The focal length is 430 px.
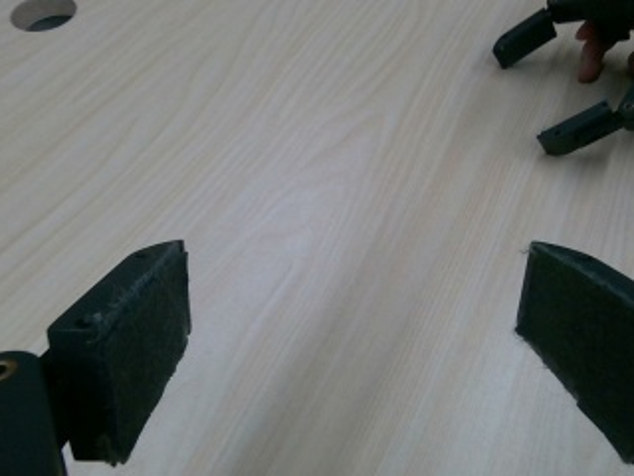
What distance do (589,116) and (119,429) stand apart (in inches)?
11.41

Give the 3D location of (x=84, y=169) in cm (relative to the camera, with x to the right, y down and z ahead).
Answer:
(-14.3, -4.2, 26.2)

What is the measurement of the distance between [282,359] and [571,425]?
5.39 inches

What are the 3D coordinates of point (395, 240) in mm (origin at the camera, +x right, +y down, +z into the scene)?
(44, 2, 242)

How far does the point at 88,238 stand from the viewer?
0.781 ft

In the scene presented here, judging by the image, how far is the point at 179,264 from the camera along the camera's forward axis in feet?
0.307

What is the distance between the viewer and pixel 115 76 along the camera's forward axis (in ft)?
1.004

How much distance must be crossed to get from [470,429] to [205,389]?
0.123m

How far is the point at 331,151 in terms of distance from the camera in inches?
10.79

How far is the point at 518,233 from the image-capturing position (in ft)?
0.810

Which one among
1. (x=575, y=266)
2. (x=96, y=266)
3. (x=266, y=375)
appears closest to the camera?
(x=575, y=266)

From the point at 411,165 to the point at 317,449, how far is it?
171 millimetres

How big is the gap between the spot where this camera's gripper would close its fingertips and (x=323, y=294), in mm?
113

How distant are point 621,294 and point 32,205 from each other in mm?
281

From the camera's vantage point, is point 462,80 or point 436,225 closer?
point 436,225

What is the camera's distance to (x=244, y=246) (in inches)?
9.37

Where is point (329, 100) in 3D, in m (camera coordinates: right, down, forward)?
(0.009, -0.095, 0.298)

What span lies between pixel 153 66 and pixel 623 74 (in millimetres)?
348

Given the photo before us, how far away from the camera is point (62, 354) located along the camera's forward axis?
0.064 metres

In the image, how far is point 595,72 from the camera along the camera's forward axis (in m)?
0.306

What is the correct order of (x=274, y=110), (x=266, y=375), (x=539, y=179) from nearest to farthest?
(x=266, y=375), (x=539, y=179), (x=274, y=110)

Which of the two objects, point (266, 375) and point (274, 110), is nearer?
point (266, 375)

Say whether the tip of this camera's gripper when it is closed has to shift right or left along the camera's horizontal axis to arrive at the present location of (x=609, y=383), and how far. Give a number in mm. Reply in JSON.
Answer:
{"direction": "right", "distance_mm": 41}

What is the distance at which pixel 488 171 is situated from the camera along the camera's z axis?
270 mm

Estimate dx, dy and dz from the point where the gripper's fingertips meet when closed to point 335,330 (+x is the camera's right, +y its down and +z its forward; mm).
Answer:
(0, 39, 102)

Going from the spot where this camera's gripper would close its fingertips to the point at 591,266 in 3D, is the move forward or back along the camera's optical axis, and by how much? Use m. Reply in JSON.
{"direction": "back", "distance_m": 0.032}
